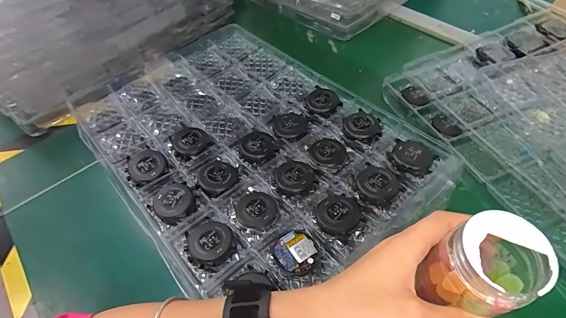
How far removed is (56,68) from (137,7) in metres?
0.156

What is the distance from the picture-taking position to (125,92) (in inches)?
19.72

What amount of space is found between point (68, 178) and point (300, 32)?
516 mm

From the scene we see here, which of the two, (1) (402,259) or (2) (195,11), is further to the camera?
(2) (195,11)

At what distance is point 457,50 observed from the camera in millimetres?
537

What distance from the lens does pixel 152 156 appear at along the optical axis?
39.6cm

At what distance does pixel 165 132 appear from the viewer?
44.5 centimetres

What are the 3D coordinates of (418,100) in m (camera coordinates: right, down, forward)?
(0.203, -0.088, 0.495)

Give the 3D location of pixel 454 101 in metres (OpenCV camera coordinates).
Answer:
(0.249, -0.084, 0.480)

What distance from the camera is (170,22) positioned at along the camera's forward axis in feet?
1.982

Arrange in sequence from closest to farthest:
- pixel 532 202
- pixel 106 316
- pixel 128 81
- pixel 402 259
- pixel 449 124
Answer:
1. pixel 402 259
2. pixel 106 316
3. pixel 532 202
4. pixel 449 124
5. pixel 128 81

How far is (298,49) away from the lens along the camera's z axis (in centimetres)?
72.8

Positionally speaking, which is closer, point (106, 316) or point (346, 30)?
point (106, 316)

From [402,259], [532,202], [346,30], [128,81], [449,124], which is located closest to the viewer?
[402,259]

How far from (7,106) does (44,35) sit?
114 millimetres

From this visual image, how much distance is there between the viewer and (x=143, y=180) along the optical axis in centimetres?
38.4

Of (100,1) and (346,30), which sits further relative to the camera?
(346,30)

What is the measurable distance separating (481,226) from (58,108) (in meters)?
0.570

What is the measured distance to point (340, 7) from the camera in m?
0.589

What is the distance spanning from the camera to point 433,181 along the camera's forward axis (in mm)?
360

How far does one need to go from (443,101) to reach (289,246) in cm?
32.8

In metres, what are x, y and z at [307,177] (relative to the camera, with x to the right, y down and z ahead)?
(0.027, 0.021, 0.368)

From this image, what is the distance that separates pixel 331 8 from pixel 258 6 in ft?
0.712
